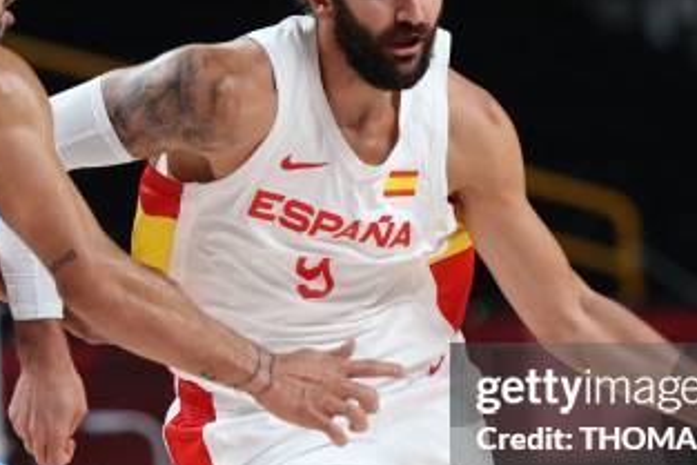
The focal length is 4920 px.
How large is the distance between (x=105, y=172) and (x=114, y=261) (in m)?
12.3

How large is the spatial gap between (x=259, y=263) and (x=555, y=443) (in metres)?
5.56

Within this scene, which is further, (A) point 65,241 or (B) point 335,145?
(B) point 335,145

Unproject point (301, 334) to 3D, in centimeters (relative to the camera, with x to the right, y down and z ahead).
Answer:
(-10, 22, 1073)

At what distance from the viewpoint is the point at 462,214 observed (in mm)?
10970

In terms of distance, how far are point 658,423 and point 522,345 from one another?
16.3 ft

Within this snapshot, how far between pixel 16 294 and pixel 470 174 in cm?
120

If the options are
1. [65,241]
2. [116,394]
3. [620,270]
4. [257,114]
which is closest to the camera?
[65,241]

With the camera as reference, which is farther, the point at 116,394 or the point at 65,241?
the point at 116,394

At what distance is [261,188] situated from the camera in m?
10.5

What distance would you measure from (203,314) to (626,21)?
65.7 ft

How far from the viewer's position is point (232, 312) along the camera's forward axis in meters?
10.7

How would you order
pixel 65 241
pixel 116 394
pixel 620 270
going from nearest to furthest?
1. pixel 65 241
2. pixel 116 394
3. pixel 620 270

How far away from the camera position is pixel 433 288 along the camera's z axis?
11.0m

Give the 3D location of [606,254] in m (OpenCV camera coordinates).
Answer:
(1.20, 0.10, 22.88)

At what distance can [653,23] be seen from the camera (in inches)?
1190

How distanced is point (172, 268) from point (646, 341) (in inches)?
43.6

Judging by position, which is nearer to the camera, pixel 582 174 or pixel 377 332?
pixel 377 332

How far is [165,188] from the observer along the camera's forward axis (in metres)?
10.7

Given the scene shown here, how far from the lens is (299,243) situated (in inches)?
416

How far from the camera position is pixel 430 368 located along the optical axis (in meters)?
11.0

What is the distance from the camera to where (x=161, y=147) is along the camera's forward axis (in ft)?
34.2

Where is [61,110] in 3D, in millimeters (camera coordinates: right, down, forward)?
(-620, -264, 10608)
